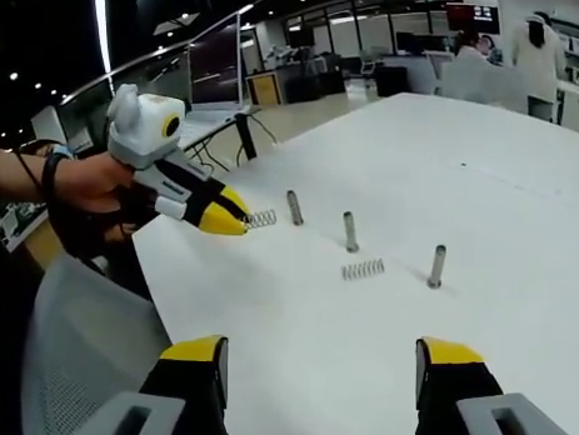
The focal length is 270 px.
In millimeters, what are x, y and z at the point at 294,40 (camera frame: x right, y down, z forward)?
(9, -3814, 4795)

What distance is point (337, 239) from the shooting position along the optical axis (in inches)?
14.53

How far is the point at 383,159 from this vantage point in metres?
0.53

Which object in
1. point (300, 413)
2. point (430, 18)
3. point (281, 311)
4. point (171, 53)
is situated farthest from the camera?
point (171, 53)

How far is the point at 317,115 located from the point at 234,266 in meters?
3.79

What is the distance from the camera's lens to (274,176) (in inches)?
22.96

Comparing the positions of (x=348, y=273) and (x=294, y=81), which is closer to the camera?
(x=348, y=273)

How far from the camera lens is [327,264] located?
33.4 cm

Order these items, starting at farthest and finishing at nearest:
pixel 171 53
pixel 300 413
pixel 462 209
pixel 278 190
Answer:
pixel 171 53 > pixel 278 190 > pixel 462 209 > pixel 300 413

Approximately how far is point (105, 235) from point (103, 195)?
818 millimetres

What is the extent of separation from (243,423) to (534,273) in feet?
1.22

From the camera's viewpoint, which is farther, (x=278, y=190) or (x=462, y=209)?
(x=278, y=190)

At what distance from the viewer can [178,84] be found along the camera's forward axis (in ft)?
16.66

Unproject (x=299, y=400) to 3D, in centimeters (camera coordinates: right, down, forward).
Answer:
(0.5, 16.8, 20.1)

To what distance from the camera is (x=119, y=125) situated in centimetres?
20.4

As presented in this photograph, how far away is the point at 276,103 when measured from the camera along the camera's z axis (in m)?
4.87

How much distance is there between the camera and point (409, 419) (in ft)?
0.52

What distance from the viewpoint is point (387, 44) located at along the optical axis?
442.3 cm

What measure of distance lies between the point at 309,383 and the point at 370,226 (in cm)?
23.6

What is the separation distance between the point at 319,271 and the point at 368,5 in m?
6.14

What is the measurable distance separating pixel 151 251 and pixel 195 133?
274 mm

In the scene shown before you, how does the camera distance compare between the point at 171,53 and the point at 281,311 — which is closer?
the point at 281,311

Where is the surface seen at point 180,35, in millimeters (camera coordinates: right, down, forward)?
(-2595, -4135, 4630)
